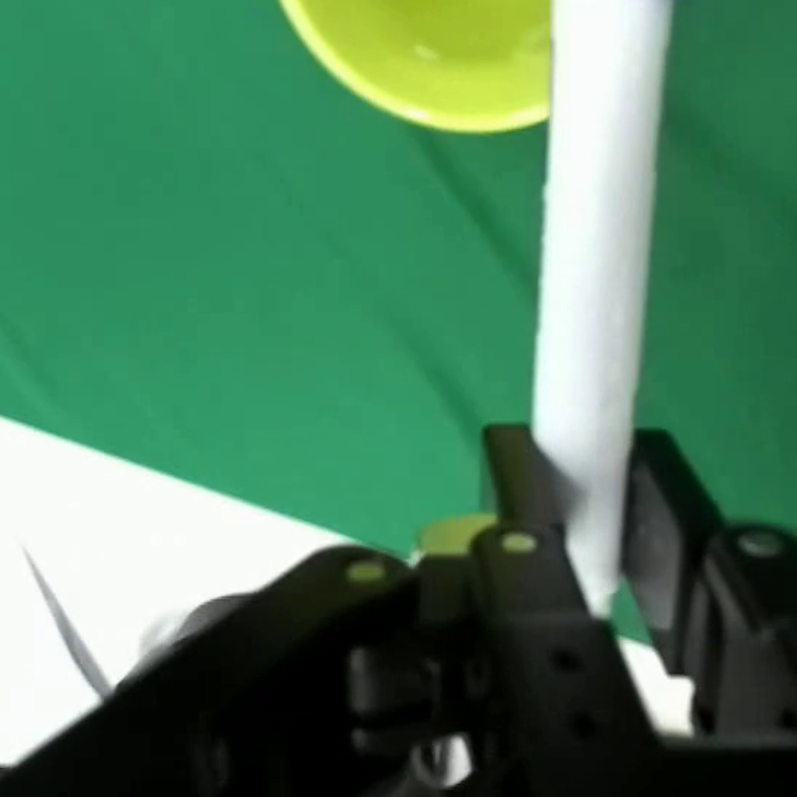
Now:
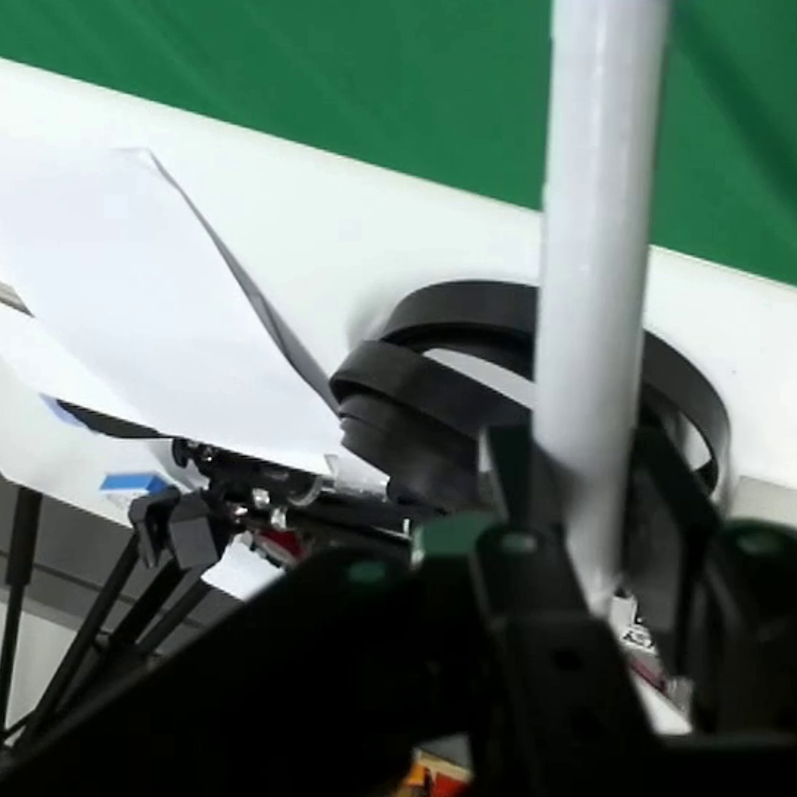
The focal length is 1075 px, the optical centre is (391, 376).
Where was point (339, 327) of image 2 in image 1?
[131, 640]
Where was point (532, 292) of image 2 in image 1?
hidden
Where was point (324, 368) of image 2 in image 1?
[109, 673]
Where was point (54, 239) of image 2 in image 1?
out of view
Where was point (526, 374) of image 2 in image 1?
hidden
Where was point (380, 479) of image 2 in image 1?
out of view
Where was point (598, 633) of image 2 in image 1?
on the gripper
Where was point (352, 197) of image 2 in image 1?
[160, 508]
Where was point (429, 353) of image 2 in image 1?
hidden
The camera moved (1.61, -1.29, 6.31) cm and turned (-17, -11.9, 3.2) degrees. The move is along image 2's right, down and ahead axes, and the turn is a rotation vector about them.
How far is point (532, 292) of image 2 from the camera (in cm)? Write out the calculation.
Same point in image 1: hidden, so can't triangulate
Estimated depth ≈ 51.6 cm
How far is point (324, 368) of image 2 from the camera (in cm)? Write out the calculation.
Same point in image 1: (109, 673)
Lens distortion: small
Corrected for the turn = (109, 673) rotated by (17, 11.9, -3.2) degrees = (353, 350)
Shift in x = 353 − 324 = 29 px
Pixels from centre = 353 − 391 = -38 px
Depth = (focal length × move right − pixels from centre × move ahead) / shift = (1075 × 1.61 − (-38) × 6.31) / 29 = (1730.75 − (-239.78)) / 29 = 1970.53 / 29 = 67.9 cm
